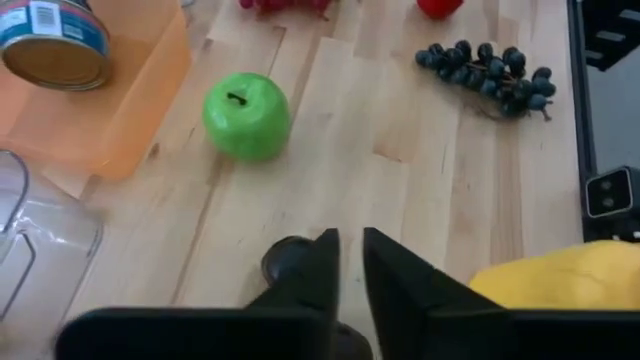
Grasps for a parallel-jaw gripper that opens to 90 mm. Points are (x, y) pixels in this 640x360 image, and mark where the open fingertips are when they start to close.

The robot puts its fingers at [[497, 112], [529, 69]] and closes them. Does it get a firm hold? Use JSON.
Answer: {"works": true}

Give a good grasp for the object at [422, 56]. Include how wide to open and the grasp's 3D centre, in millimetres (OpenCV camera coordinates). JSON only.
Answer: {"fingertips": [[469, 98], [497, 52]], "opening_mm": 86, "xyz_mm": [192, -129, 383]}

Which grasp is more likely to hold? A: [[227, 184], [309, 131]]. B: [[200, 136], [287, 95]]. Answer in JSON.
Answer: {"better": "B", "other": "slips"}

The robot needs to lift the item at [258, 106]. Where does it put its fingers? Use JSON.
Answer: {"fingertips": [[199, 131], [296, 110]]}

